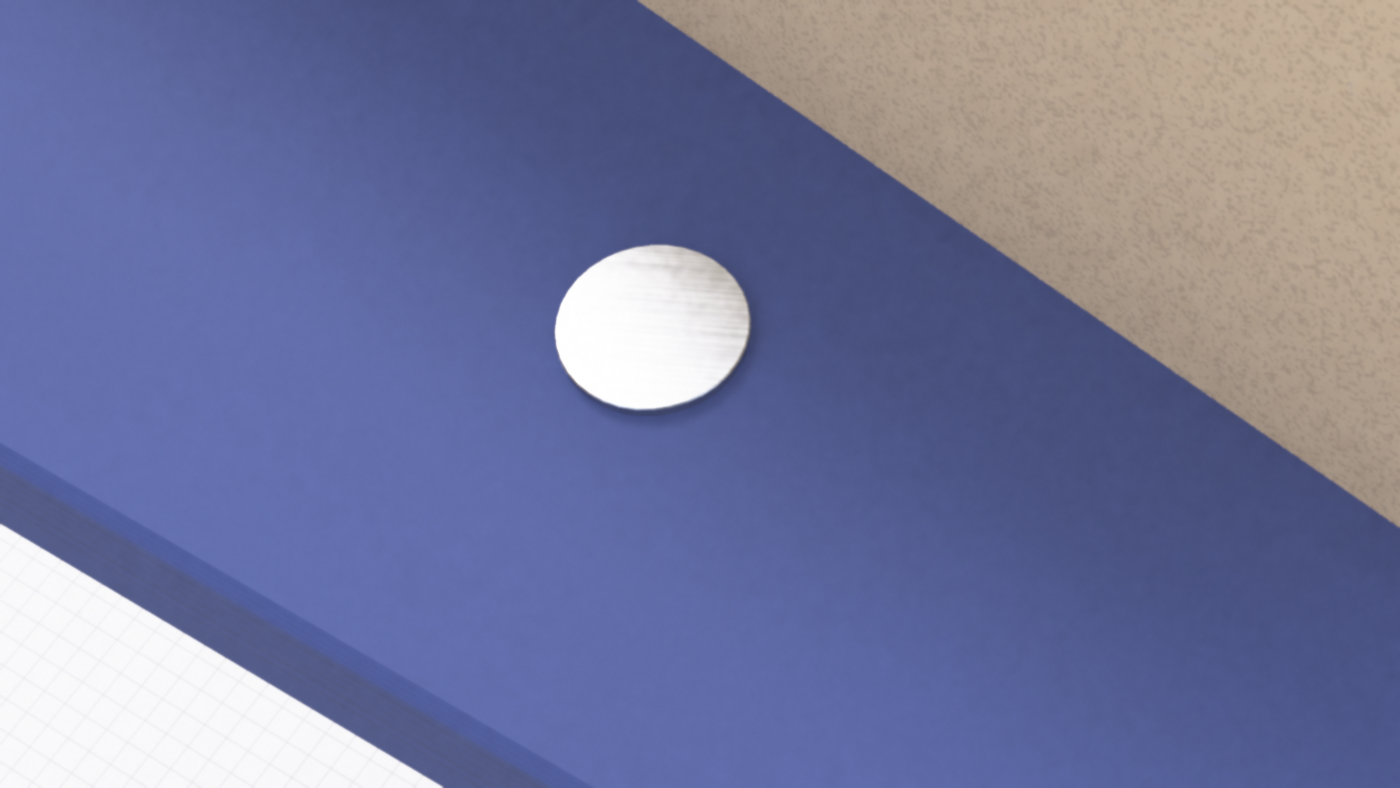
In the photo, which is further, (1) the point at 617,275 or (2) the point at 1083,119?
(1) the point at 617,275

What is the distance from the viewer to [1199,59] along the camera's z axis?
11.79 inches

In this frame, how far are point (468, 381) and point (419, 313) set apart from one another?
13mm

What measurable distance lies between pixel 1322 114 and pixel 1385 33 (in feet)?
0.061

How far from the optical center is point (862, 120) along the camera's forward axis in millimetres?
368

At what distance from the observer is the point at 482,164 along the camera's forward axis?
0.380 meters

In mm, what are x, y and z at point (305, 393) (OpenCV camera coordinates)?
(-52, 0, 363)

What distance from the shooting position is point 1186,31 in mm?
298

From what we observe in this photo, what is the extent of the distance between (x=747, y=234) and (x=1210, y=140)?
80 millimetres

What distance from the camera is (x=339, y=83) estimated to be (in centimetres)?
39.0

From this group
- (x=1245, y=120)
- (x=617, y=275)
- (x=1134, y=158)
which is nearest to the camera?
(x=1245, y=120)

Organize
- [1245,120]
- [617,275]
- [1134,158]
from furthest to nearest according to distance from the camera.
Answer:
[617,275] > [1134,158] > [1245,120]

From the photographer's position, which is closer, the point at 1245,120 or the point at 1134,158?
the point at 1245,120

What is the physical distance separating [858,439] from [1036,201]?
3.8 centimetres

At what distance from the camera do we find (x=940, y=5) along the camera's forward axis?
0.332 meters

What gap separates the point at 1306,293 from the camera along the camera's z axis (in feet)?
1.038

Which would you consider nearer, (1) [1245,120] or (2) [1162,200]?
(1) [1245,120]

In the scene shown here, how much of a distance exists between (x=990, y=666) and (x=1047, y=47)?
0.245 feet

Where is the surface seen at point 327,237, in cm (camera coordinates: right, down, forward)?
(-5.1, -2.1, 37.6)

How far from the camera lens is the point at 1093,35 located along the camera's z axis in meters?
0.312

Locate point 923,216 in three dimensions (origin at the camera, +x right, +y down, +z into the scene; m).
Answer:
(0.030, -0.024, 0.369)

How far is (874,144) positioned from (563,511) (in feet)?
0.218

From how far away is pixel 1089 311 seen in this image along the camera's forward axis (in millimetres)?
358
